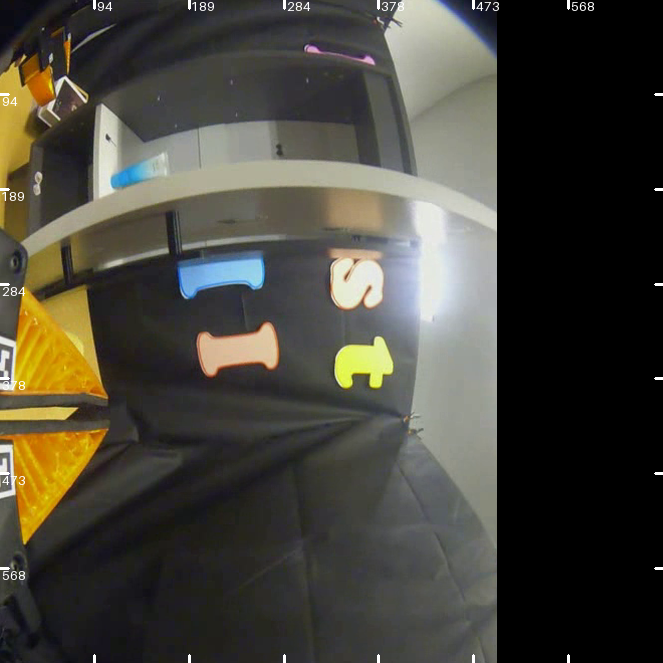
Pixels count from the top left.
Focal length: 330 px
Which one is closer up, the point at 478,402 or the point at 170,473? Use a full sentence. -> Between the point at 478,402 and the point at 170,473, the one that comes first in depth is the point at 170,473.
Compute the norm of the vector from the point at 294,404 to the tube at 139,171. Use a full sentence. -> The vector from the point at 294,404 to the tube at 139,171 has a length of 998 millimeters.
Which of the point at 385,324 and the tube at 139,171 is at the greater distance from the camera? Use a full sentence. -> Of the point at 385,324 and the tube at 139,171, the more remote from the camera is the point at 385,324.
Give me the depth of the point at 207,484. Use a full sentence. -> In camera coordinates, the point at 207,484 has a depth of 913 millimeters.
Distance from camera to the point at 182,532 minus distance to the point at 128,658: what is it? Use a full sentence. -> In this image, the point at 182,532 is behind the point at 128,658 by roughly 368 millimeters.
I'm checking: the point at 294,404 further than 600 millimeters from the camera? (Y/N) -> Y
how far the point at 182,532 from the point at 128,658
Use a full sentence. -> The distance of the point at 182,532 from the point at 128,658 is about 394 millimeters.
